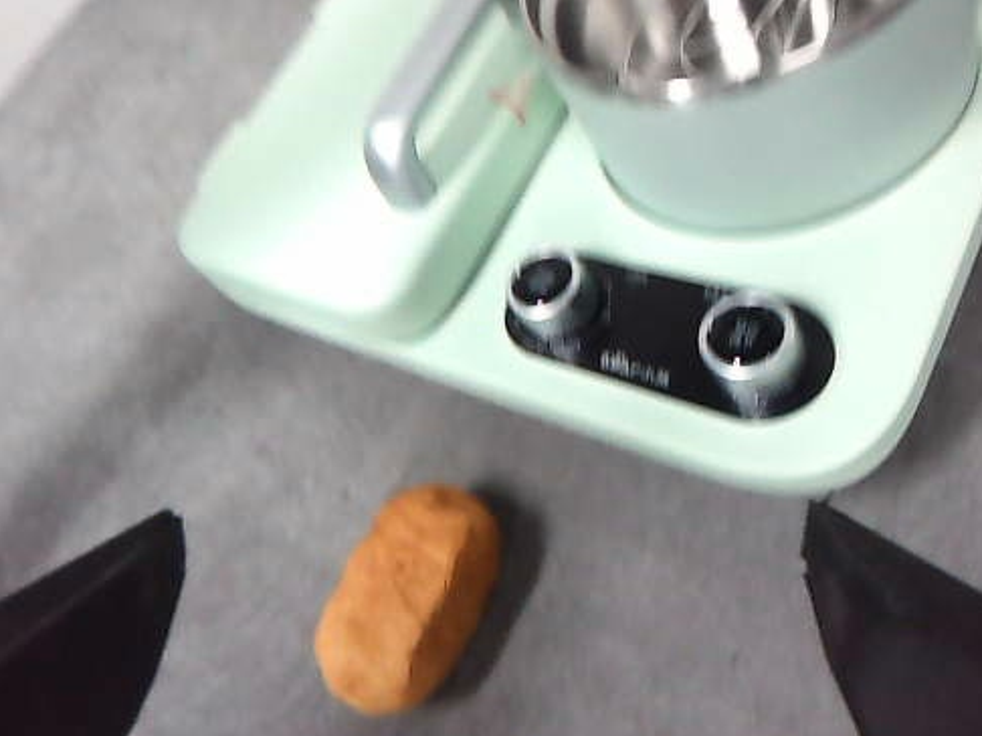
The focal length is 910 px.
Is the breadth of the potato smaller than 100 millimetres?
=> Yep
The potato — real length?
=> Approximately 93 millimetres
What's the camera depth reading for the potato?
=> Approximately 349 millimetres
